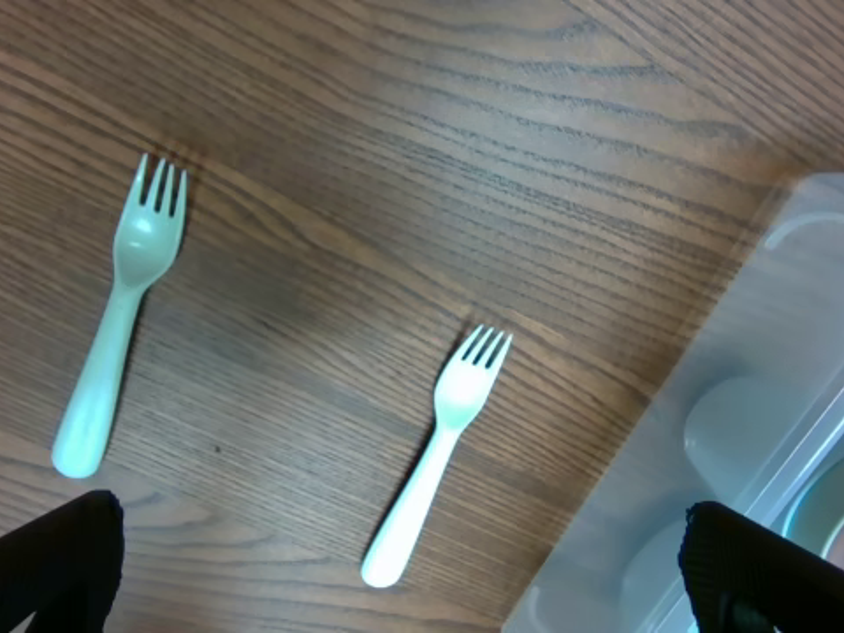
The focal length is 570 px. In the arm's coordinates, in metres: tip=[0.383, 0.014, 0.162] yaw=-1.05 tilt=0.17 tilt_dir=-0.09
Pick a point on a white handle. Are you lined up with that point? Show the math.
White handle: at (398, 535)
Where the gripper would land: (368, 276)
Error right in the picture ≈ 0.014 m
Error up in the picture ≈ -0.137 m
Picture right, in the arm's axes = (cos(yaw), sin(yaw)) = (cos(-1.05), sin(-1.05)) = (0.498, -0.867)
Picture up, in the arm's axes = (-sin(yaw), cos(yaw)) = (0.867, 0.498)
Move = error right × picture right + error up × picture up = 0.014 × (0.498, -0.867) + (-0.137) × (0.867, 0.498) = (-0.112, -0.080) m
Goal = tip + move = (0.383, 0.014) + (-0.112, -0.080) = (0.271, -0.066) m
Length of the move = √((-0.112)² + (-0.080)²) = 0.138 m
Lined up (within 0.02 m)? 0.138 ≥ 0.02, so no
